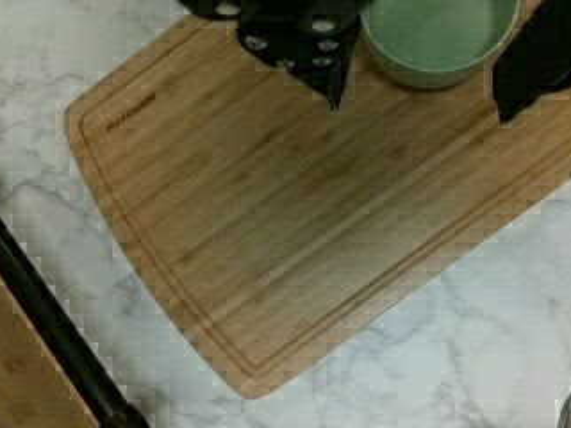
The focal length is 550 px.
The point at (311, 177) — depth, in mm?
Approximately 446 mm.
Estimate the distance that separates the point at (191, 378) and the point at (198, 248). Measure in mm.
Approximately 107 mm.
I want to know how far the point at (311, 177) is from the point at (309, 157). Measure in mm.
Approximately 16 mm.
